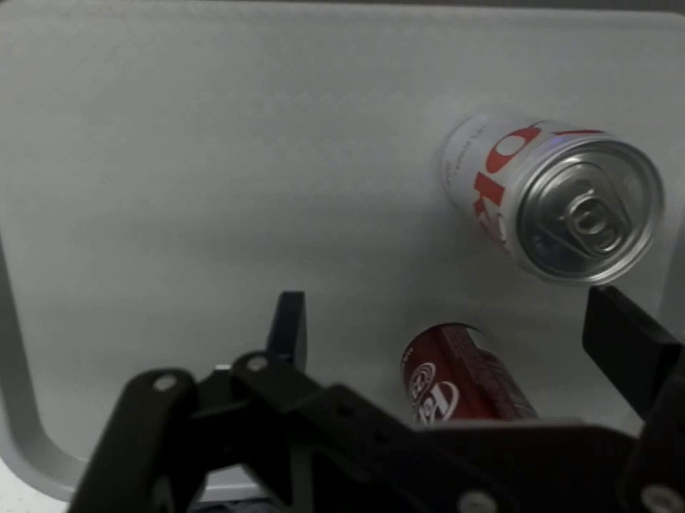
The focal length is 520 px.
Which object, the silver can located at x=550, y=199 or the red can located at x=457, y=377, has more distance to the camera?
red can
